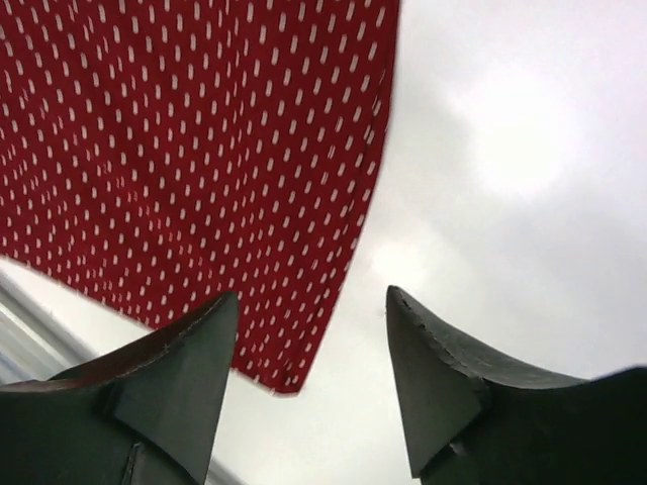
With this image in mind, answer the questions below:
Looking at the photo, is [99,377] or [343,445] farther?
[343,445]

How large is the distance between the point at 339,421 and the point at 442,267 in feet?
0.548

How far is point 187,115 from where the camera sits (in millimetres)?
258

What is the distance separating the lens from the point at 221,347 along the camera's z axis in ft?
0.404

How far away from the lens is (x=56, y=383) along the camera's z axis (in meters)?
0.067

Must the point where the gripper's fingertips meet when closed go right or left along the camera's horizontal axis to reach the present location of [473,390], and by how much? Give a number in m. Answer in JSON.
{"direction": "right", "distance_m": 0.028}

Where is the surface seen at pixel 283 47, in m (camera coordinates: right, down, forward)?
(-0.024, -0.111, 0.224)

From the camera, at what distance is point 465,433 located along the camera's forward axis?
64 mm

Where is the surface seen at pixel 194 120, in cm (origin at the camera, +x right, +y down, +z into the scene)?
(-8.5, -8.1, 25.9)

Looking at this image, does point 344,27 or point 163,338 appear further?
point 344,27

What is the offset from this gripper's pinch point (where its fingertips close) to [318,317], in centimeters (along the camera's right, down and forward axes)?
(0.0, 3.5, 14.9)

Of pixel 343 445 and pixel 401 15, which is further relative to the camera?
pixel 343 445

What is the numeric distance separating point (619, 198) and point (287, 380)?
0.261 m

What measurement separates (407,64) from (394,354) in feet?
0.534

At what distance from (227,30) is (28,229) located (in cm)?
23.6

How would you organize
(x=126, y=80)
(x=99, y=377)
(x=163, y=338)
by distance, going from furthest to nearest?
(x=126, y=80) > (x=163, y=338) > (x=99, y=377)

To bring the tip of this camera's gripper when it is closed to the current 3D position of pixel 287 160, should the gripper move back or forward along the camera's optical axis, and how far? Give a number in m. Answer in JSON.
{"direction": "forward", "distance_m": 0.101}

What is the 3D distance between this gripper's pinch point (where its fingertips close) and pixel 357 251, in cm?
12.5

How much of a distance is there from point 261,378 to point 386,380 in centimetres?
10.4

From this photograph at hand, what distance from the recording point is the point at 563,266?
239mm

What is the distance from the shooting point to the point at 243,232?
0.930 feet

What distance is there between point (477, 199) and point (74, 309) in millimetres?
353

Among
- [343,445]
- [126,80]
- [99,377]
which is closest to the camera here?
[99,377]

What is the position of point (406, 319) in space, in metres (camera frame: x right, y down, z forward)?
(0.022, 0.020, 0.109)

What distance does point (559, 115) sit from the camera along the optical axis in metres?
0.210

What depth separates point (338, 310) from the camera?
0.960 ft

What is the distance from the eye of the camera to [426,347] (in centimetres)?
9.0
